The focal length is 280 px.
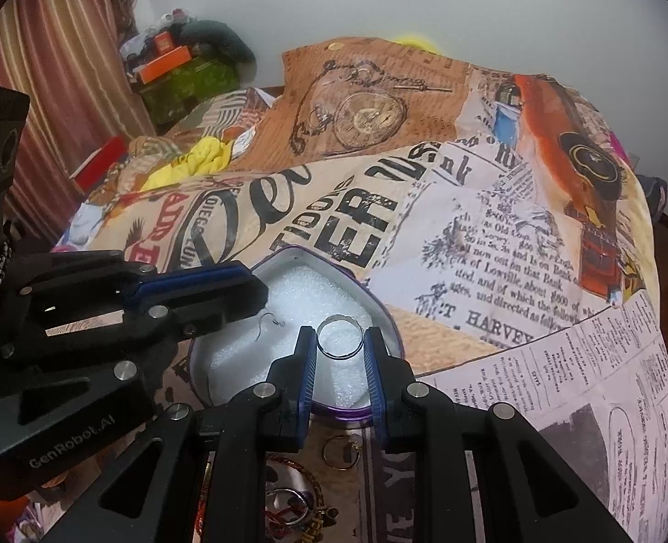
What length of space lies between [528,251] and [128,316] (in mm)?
235

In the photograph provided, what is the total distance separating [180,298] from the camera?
9.3cm

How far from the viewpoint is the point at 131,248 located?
0.770 ft

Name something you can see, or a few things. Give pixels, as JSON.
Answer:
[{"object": "plain silver ring", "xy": [339, 341]}]

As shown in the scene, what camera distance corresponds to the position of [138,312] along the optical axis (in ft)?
0.269

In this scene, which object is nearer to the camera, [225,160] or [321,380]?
[321,380]

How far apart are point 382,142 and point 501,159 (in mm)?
187

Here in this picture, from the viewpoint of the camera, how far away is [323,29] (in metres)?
0.990

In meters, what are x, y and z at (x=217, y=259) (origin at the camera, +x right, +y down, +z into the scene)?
(-0.102, -0.011, 0.234)

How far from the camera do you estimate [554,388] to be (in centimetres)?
11.6

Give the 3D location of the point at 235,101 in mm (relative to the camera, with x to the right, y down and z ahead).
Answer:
(-350, -600, 832)

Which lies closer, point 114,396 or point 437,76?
point 114,396

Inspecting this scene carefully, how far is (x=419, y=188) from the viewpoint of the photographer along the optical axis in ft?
0.689

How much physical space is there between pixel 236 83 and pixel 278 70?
306mm

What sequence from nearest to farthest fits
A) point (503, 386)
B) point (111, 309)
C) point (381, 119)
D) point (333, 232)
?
point (111, 309), point (503, 386), point (333, 232), point (381, 119)

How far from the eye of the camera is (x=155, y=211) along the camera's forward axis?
0.264 m

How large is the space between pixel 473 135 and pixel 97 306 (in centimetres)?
40.3

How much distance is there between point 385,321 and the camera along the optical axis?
132mm
